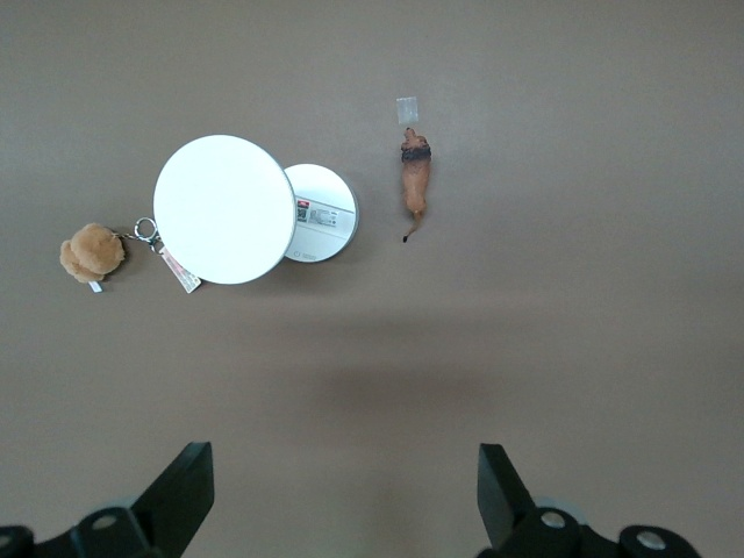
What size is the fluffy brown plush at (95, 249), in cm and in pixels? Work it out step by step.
Physical span ≈ 7.5 cm
Edges: (69, 271), (115, 234)
Span in pixels = √((115 - 69)² + (271 - 234)²) = 59 px
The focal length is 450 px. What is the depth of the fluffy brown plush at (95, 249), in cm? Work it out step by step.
Depth = focal length · physical span / span in pixels = 450 · 7.5 / 59 = 57.2 cm
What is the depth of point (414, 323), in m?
0.590
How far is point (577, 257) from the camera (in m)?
0.562
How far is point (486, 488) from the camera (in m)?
0.140
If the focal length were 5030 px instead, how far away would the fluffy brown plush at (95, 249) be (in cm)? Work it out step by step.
Depth = focal length · physical span / span in pixels = 5030 · 7.5 / 59 = 639.4 cm
